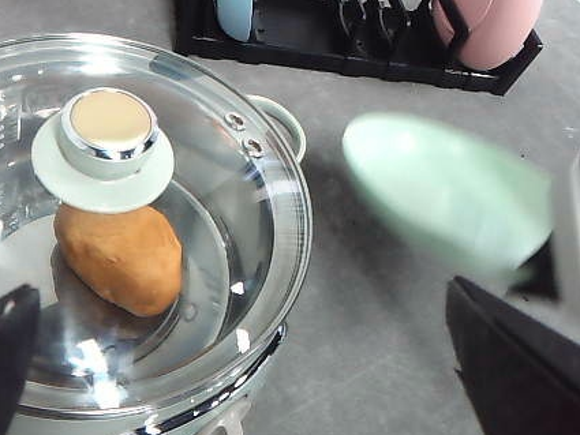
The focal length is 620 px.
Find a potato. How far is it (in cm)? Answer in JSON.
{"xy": [123, 254], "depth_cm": 36.3}
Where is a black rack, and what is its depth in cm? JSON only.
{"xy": [339, 33], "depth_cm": 72.3}
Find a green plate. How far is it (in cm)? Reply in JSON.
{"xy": [467, 203], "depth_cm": 46.3}
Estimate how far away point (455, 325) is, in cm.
12.2
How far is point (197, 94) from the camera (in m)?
0.42
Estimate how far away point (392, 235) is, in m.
0.57
